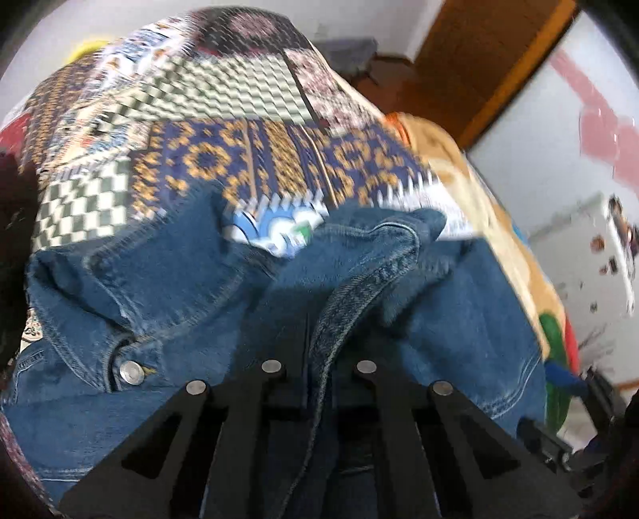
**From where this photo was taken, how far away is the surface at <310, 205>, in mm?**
approx. 214 millimetres

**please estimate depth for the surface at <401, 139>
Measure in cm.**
approx. 22.7 centimetres

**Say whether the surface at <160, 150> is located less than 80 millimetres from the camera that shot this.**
no

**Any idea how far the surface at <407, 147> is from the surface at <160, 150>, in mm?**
approx. 234 millimetres

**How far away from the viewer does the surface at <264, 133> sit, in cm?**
approx. 23.0 centimetres

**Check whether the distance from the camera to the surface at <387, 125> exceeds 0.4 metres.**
no

